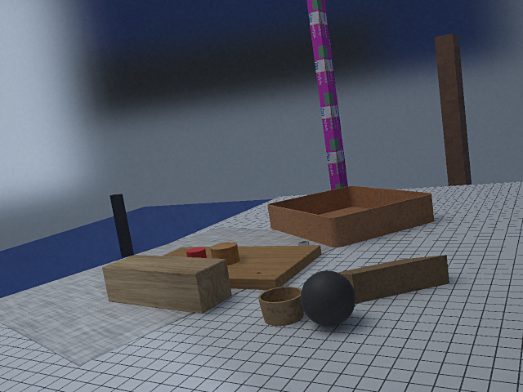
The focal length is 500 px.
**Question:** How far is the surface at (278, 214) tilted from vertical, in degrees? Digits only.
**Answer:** 0

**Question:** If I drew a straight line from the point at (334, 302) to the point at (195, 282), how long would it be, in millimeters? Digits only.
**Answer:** 139

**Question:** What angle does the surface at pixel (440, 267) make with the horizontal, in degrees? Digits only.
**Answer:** 90

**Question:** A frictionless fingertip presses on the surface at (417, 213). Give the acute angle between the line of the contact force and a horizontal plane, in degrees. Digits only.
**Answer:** 0

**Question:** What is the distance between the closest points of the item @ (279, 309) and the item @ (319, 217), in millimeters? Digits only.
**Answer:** 190

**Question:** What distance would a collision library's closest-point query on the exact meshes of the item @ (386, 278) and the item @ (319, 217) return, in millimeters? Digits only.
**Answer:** 88

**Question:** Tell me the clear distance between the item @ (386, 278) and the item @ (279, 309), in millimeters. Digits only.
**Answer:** 44

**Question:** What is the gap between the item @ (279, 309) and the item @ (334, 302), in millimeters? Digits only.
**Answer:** 5

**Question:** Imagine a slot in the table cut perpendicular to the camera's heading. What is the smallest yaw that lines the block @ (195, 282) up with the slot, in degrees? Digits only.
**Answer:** 35

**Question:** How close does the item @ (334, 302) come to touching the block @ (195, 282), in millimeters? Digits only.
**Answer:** 102

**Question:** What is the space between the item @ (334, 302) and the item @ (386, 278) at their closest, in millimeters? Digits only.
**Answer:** 22

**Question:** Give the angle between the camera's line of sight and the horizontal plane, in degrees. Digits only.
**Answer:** 8

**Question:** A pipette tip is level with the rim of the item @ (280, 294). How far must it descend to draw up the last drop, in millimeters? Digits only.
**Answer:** 15

